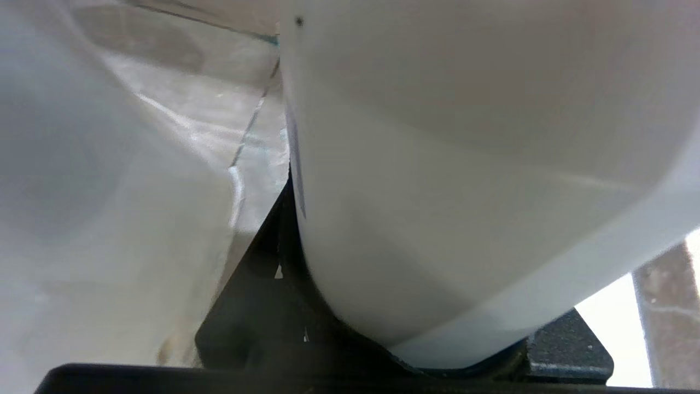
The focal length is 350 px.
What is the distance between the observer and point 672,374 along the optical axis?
0.684 feet

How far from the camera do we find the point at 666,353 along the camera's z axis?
8.41 inches

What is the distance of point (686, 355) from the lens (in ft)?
0.692
